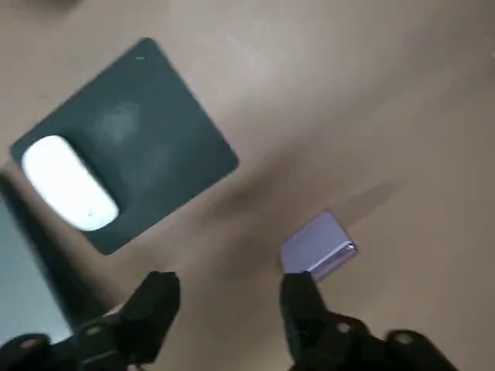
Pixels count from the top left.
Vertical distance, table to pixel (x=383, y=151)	0 cm
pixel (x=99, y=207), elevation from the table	2 cm
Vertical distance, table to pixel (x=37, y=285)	7 cm
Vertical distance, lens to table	33 cm
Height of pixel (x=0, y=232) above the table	5 cm
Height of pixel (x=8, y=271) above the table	6 cm
